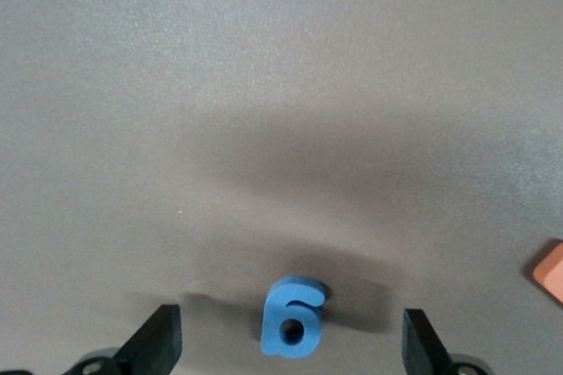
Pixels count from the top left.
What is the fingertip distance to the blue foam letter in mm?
19 millimeters.
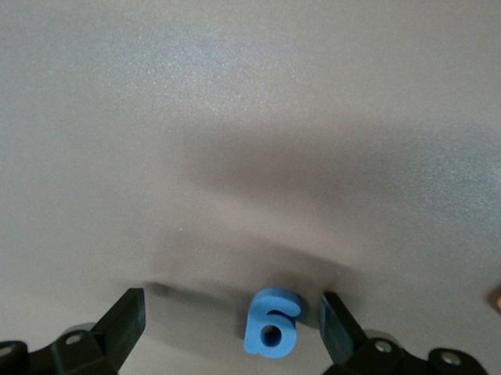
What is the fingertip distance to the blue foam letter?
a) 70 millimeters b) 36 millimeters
b
